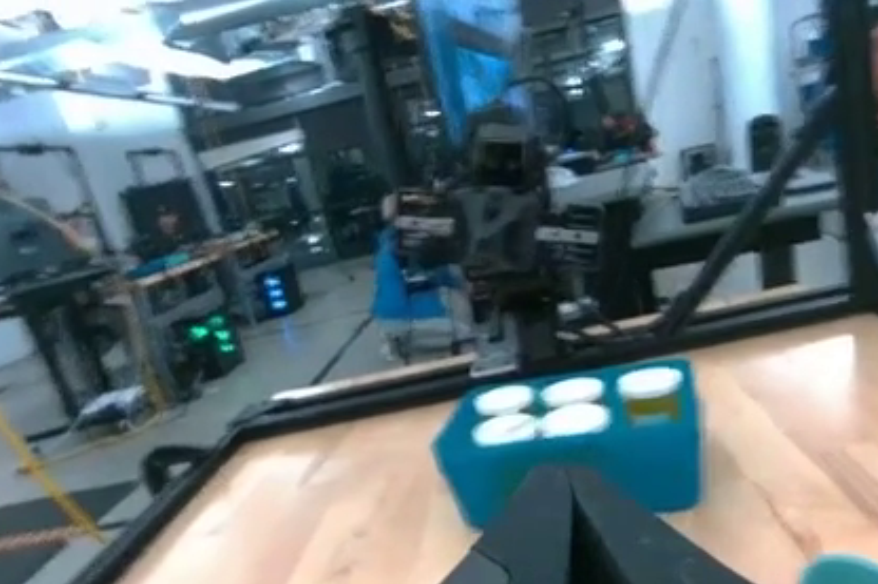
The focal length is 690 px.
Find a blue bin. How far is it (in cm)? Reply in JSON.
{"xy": [642, 456], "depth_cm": 43.9}
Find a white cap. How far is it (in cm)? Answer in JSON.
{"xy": [507, 429], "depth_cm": 47.1}
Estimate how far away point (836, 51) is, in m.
0.667
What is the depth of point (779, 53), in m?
4.331
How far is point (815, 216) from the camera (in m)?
1.050
